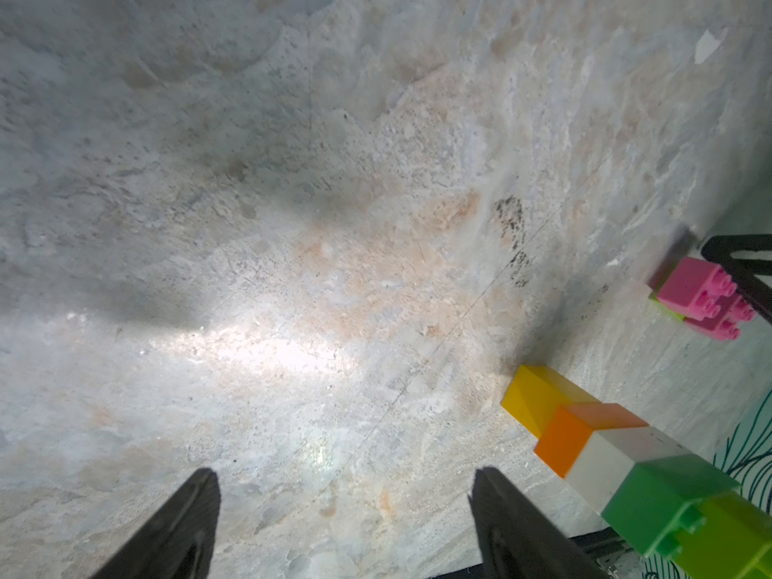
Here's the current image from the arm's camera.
Q: From where this photo was taken, how far away is the yellow brick near (539, 391), in cm? Leave out the unit.
A: 20.4
Q: From where this photo was taken, how far away is the pink brick near (690, 292), in cm? Leave out the unit.
A: 21.9
Q: From where this photo was taken, how far away is the orange brick near (578, 420), in cm? Leave out the unit.
A: 17.2
Q: Determine the left-right offset of the orange brick near (578, 420) from the fingertips. Use cm. Leave out the unit. Count right as positive.
A: 12.4
Q: is the gripper right of the pink brick near (690, 292)
A: No
